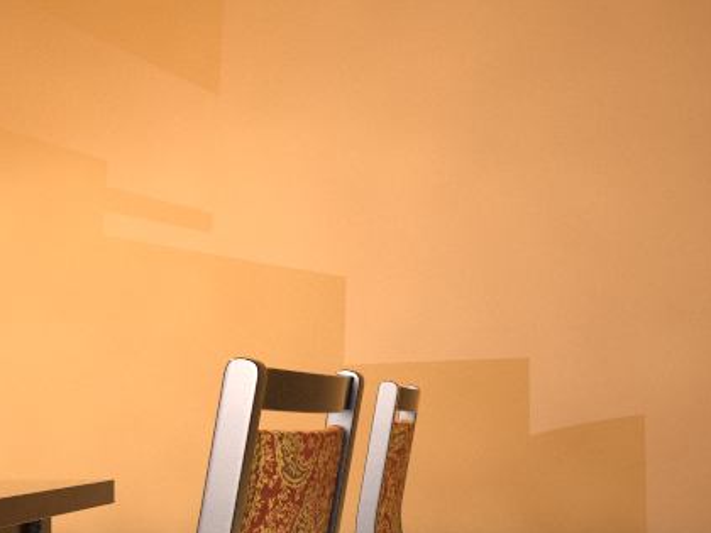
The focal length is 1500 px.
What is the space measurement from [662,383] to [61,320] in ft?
7.66

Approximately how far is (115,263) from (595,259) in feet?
6.11

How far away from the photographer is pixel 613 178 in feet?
18.8

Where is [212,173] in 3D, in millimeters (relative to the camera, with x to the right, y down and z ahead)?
(-569, -370, 5930)

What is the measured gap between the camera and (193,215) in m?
5.93

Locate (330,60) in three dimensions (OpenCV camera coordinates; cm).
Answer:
(-10, -81, 592)

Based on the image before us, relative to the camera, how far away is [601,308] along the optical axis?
5.70 metres

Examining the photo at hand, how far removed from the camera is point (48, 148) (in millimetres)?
6025

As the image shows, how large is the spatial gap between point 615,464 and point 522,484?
13.7 inches

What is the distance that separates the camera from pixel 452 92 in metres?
5.85

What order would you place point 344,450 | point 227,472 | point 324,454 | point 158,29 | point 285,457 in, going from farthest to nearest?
point 158,29 > point 344,450 > point 324,454 > point 285,457 > point 227,472

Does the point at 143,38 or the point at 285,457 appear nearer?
the point at 285,457

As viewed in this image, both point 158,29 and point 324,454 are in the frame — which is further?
point 158,29

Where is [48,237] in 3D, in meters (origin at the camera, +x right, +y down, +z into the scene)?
(-1.24, -0.12, 5.99)

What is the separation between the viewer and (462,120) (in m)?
5.83

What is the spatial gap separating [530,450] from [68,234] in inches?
79.0

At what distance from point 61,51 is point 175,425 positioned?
5.23 ft

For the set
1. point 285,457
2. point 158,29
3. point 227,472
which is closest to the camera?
point 227,472

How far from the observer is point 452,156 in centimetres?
582

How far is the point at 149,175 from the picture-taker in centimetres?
596

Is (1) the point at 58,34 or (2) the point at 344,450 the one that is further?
(1) the point at 58,34

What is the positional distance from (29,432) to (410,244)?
1.69 m

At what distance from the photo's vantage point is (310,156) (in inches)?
232
